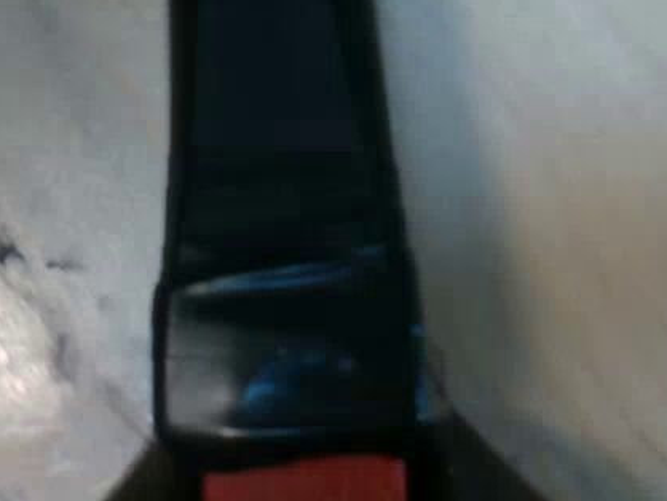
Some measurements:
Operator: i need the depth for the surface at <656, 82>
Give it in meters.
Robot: ~0.128 m
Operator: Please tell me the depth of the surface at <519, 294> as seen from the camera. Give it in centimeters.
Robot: ~12.7 cm
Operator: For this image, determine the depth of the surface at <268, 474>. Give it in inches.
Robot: ~3.5 in
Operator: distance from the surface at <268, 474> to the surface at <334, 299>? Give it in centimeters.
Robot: ~1.7 cm
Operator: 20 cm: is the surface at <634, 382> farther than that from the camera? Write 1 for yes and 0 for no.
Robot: 0
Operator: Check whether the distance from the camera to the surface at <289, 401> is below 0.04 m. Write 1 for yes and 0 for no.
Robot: 0
